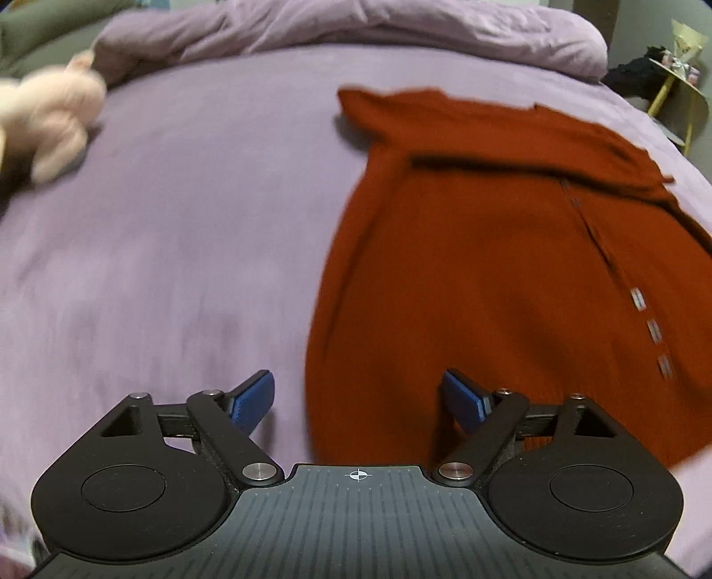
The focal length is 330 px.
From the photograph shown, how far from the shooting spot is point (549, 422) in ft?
0.276

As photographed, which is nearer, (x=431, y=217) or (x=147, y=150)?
(x=431, y=217)

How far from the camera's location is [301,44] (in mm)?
684

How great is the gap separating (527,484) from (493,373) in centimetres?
11.9

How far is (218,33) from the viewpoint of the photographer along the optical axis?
0.627m

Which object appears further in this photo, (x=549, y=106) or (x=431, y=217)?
(x=549, y=106)

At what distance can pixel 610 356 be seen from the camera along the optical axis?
16.4cm

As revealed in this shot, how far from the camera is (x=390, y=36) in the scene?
663mm

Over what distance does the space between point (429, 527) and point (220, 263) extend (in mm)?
218

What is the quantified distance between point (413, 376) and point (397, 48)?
804 millimetres

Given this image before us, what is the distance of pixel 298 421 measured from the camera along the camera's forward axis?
16.4cm

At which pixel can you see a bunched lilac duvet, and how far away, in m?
(356, 31), 0.654 m

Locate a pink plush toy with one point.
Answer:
(50,125)

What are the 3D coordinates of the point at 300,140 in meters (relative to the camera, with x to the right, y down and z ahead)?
(-0.062, -0.169, 0.332)

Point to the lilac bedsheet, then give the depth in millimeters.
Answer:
(178, 248), 233 millimeters

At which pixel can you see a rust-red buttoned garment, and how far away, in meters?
(490, 277), 0.204 meters

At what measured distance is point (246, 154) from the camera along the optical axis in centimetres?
31.8

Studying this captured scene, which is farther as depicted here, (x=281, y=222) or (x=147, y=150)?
(x=147, y=150)

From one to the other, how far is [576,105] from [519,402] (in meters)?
0.681

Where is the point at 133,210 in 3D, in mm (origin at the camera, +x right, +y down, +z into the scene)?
(-222, -84, 269)

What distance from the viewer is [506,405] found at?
9.0 cm

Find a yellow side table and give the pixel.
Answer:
(661, 96)
